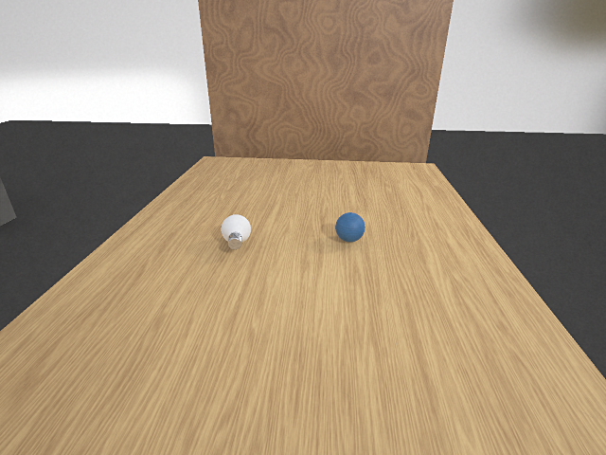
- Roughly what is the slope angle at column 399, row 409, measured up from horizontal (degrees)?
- 0 deg
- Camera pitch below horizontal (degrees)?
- 28 deg
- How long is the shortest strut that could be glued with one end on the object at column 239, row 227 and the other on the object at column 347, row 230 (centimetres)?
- 11.3 cm
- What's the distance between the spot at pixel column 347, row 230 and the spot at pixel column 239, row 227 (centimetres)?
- 13.8 cm
